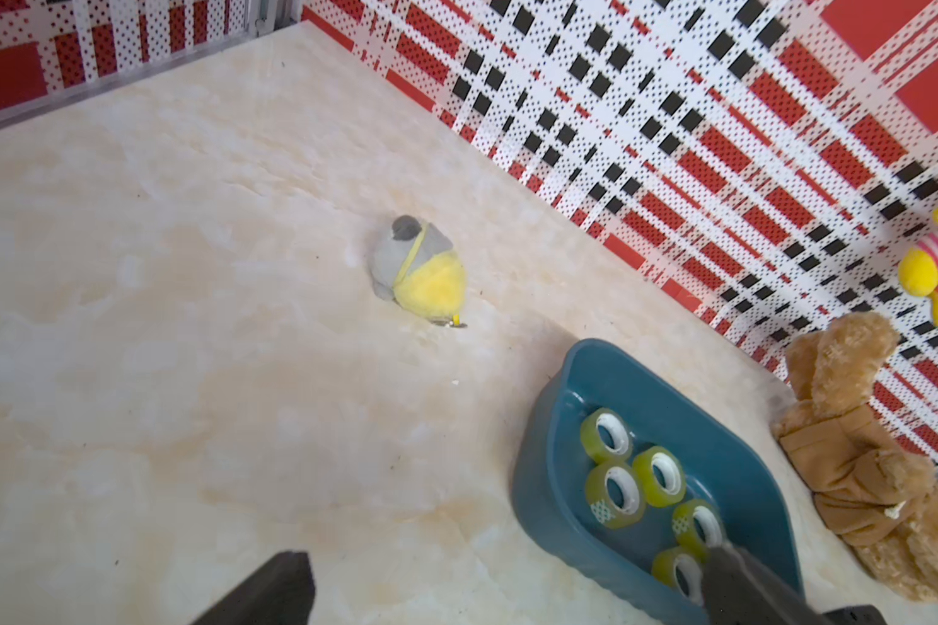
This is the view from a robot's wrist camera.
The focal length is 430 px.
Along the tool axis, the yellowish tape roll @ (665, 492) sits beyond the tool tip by 21.2 cm.
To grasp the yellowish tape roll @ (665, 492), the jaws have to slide right.
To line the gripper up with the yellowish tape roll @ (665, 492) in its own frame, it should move 14.1 cm to the right and 20.0 cm down.
